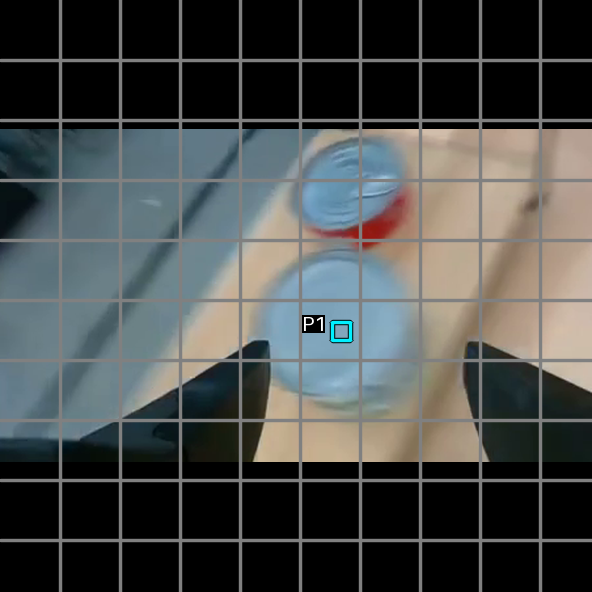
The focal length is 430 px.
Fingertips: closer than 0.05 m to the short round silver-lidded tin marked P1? No
